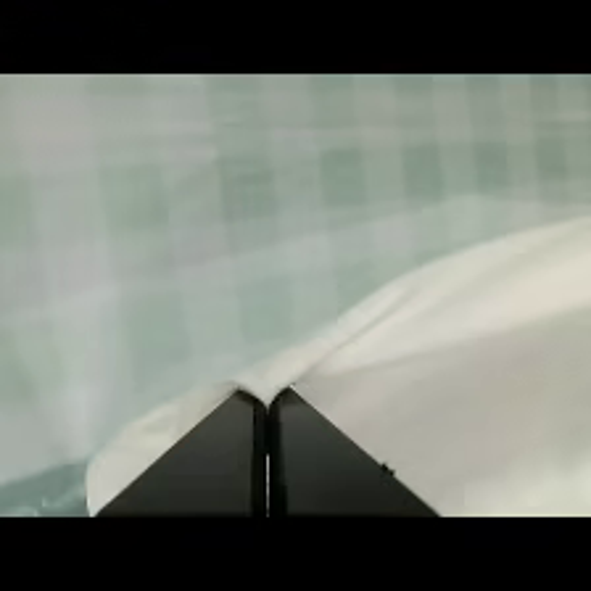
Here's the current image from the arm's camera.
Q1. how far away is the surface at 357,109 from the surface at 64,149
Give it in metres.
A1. Estimated: 0.212 m.

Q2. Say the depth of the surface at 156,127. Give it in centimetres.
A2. 38.4 cm, roughly.

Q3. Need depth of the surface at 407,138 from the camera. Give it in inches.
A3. It's about 19.0 in away.

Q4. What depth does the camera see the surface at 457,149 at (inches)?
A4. Estimated at 20.0 in.

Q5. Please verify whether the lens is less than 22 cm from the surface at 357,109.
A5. no

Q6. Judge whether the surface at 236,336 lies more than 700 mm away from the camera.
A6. no

